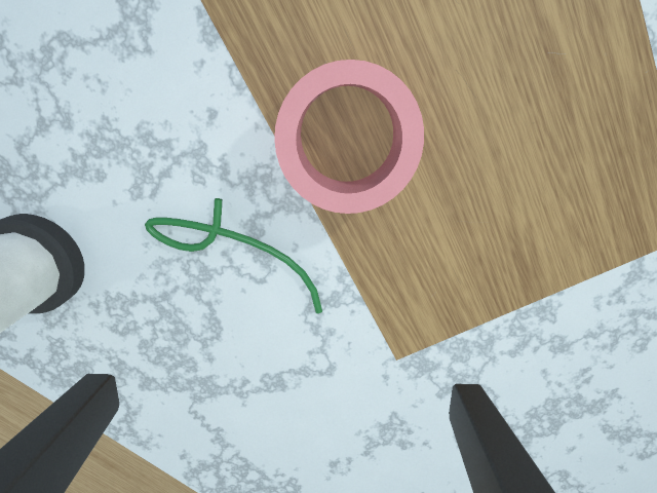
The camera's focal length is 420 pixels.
I need the approach-axis distance from the fingertips to the roll of tape located at (395,160). Answer: around 23.1 centimetres
In its own camera frame, must the tool tip rise or drop to point straight at the roll of tape located at (395,160)? Answer: up
how much left or right till im lined up with the roll of tape located at (395,160) Answer: right: 5.6 centimetres
pointing at point (583,95): required horizontal and vertical move Answer: right: 20.8 centimetres; up: 7.0 centimetres
left/right distance from the fingertips to point (257,40) Answer: left: 4.9 centimetres
